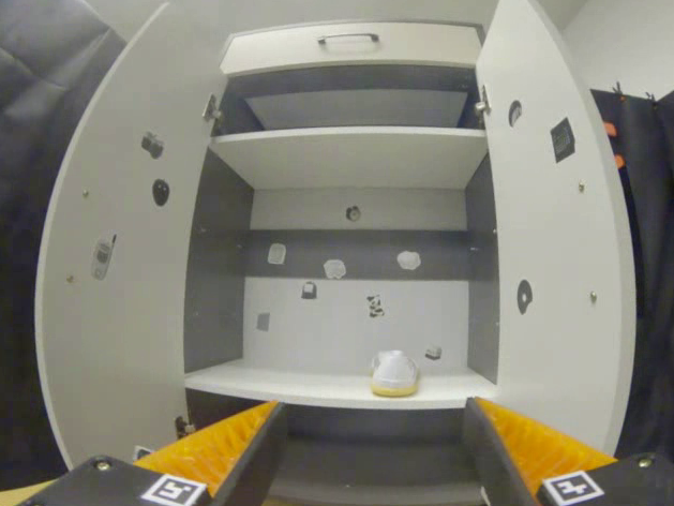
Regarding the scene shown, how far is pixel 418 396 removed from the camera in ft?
1.429

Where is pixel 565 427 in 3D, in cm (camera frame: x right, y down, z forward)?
(18.9, 16.8, 20.8)

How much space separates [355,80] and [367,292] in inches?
20.34

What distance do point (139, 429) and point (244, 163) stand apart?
571 mm

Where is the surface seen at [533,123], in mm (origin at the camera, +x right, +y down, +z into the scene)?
(210, -164, 308)

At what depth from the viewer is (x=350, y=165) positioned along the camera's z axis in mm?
685

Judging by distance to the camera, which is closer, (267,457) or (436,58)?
(267,457)

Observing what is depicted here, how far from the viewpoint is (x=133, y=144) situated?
353mm

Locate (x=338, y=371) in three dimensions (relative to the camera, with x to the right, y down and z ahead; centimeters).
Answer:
(-0.2, 30.4, 73.9)

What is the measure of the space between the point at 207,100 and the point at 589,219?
23.82 inches

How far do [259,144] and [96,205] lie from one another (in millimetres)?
352

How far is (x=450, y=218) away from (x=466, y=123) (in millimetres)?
253

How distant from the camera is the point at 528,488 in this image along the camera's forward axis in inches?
2.54

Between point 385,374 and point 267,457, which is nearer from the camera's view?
point 267,457

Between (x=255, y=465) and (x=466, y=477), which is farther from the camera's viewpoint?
(x=466, y=477)

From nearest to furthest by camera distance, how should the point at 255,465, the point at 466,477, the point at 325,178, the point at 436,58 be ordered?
the point at 255,465, the point at 466,477, the point at 436,58, the point at 325,178

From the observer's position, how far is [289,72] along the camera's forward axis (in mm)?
585

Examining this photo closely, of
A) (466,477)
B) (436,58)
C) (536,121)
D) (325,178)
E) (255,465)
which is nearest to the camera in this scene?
(255,465)

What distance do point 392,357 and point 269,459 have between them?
358 mm

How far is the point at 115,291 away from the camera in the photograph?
1.089ft

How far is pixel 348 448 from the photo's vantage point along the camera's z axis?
22.45 inches

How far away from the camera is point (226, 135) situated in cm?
57.8

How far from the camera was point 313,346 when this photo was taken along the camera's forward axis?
0.759 m
